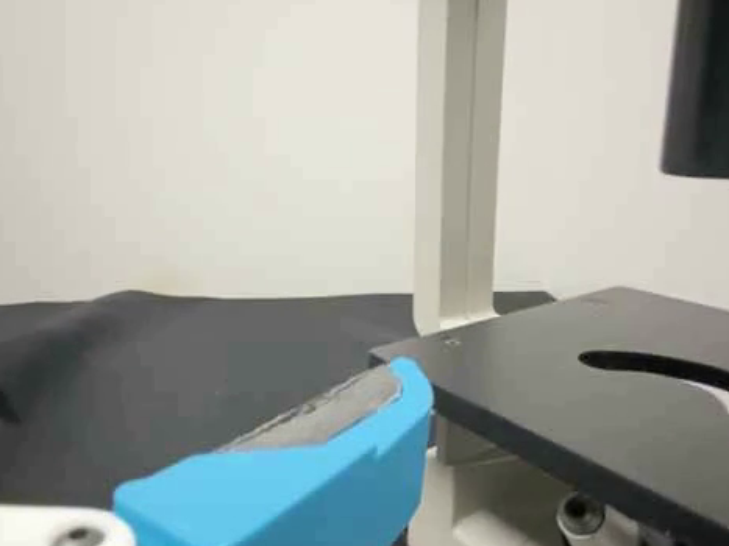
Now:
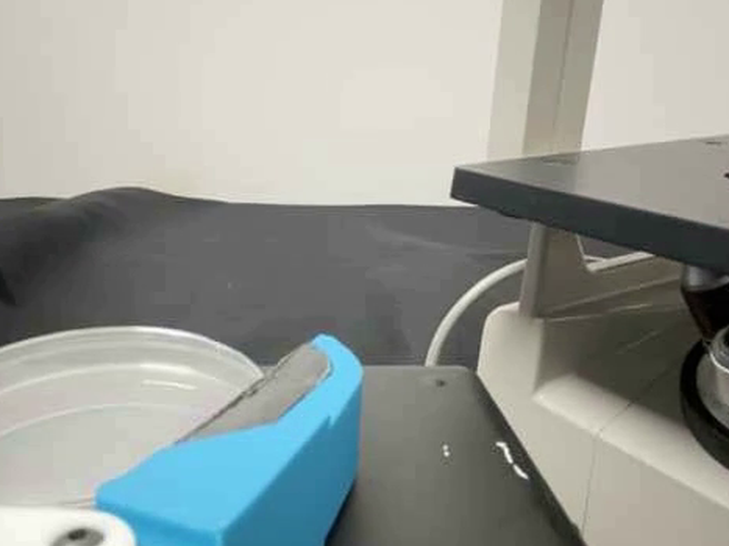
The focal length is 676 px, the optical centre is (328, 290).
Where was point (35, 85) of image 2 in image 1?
[37, 200]
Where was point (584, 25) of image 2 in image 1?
[480, 212]
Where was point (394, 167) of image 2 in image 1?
[373, 258]
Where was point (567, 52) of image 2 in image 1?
[467, 234]
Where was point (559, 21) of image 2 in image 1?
[457, 212]
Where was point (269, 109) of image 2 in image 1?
[254, 212]
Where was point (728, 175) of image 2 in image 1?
[580, 356]
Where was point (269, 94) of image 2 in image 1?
[254, 198]
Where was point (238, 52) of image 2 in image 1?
[223, 162]
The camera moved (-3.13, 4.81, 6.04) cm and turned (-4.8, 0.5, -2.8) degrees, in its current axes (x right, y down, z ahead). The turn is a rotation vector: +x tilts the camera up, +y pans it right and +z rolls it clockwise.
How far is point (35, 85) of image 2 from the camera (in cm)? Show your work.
In image 1: (37, 200)
Lens distortion: small
With the camera's turn undone = (37, 200) rotated by (4.8, -0.5, 2.8) degrees = (32, 126)
Disparity in y = 126 − 85 = 41 px
Pixels from centre = 126 − 290 = -164 px
Depth = (focal length × move down − pixels from centre × move ahead) / disparity = (676 × 4.81 − (-164) × 6.04) / 41 = (3251.56 − (-990.56)) / 41 = 4242.12 / 41 = 103.5 cm
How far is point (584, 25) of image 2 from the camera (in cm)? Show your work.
In image 1: (480, 212)
Lens distortion: small
With the camera's turn undone = (480, 212) rotated by (4.8, -0.5, 2.8) degrees = (481, 162)
Disparity in y = 162 − 25 = 137 px
Pixels from centre = 162 − 290 = -128 px
Depth = (focal length × move down − pixels from centre × move ahead) / disparity = (676 × 4.81 − (-128) × 6.04) / 137 = (3251.56 − (-773.12)) / 137 = 4024.68 / 137 = 29.4 cm
